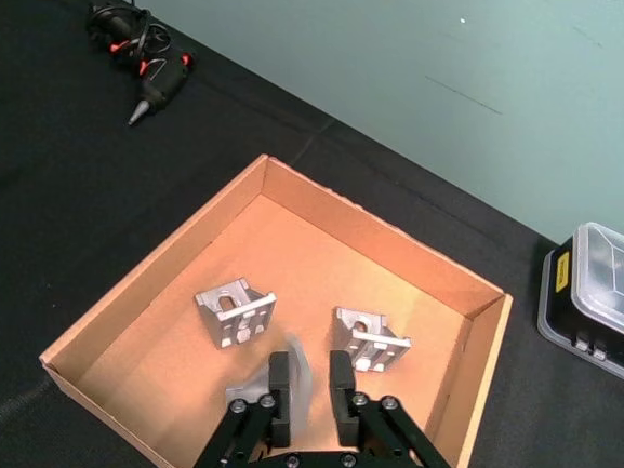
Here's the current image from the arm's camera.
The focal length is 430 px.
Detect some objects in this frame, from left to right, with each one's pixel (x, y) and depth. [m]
silver metal bracket: [233, 312]; 0.230 m
silver metal bracket: [371, 346]; 0.242 m
translucent plastic piece: [598, 268]; 0.299 m

